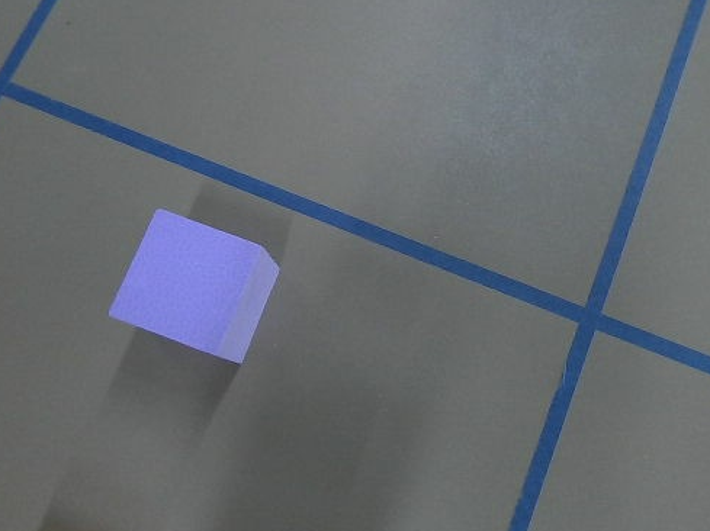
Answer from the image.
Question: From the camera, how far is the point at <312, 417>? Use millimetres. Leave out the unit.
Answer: 395

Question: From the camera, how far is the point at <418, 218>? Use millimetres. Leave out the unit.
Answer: 415

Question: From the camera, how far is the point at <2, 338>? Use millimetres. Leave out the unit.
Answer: 411

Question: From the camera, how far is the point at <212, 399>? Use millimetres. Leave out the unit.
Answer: 399

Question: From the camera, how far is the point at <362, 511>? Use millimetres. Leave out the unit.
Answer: 384

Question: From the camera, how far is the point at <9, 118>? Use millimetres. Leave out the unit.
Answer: 438

